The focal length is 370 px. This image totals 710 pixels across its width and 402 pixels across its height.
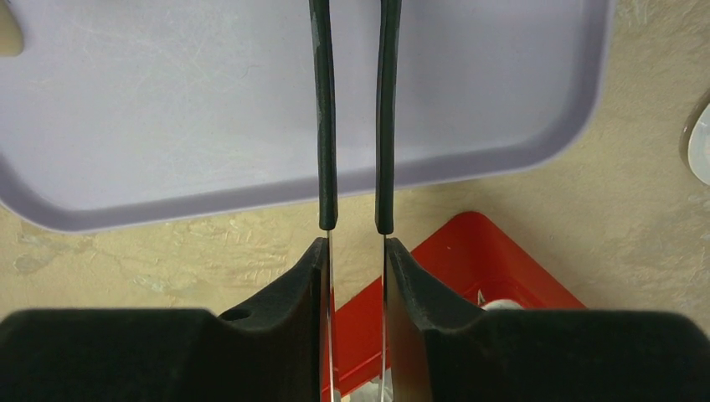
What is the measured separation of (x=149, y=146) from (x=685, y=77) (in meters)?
0.261

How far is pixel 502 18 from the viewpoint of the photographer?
0.496 ft

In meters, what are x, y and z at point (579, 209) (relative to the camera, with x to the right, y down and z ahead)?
(0.123, 0.002, 0.203)

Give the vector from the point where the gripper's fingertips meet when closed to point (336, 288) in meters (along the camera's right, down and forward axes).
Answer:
(-0.015, 0.038, 0.089)

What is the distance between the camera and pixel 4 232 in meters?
0.222

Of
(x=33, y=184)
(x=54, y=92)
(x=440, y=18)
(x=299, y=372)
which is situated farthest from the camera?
(x=33, y=184)

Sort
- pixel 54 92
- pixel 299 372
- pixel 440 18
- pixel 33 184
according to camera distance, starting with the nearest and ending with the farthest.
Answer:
pixel 299 372 → pixel 440 18 → pixel 54 92 → pixel 33 184

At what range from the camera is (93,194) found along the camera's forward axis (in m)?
0.203

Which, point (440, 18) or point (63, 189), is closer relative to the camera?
point (440, 18)

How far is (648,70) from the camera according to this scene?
164 mm

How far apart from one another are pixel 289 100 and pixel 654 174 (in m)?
0.193

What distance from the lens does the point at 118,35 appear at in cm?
16.0

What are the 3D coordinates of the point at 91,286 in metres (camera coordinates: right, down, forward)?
(-0.184, 0.054, 0.244)

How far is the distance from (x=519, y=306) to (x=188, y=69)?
0.181m

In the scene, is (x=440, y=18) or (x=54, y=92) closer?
(x=440, y=18)

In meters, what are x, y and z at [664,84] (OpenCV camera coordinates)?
(0.141, -0.057, 0.167)

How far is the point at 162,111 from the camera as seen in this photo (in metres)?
0.177

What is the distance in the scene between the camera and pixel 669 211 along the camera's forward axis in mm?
202

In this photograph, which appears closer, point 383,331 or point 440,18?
point 440,18

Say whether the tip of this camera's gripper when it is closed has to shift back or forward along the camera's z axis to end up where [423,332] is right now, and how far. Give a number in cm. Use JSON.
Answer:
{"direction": "back", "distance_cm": 9.4}

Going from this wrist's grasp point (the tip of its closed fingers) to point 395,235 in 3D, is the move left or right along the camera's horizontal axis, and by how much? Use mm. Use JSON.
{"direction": "right", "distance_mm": 22}

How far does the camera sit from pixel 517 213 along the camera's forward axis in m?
0.205

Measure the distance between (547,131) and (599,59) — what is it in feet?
0.119

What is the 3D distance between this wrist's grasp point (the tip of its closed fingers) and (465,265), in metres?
0.059

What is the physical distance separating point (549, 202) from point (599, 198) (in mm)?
27

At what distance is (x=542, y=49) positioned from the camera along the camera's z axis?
15.7 centimetres

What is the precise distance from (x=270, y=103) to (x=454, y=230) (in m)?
0.116
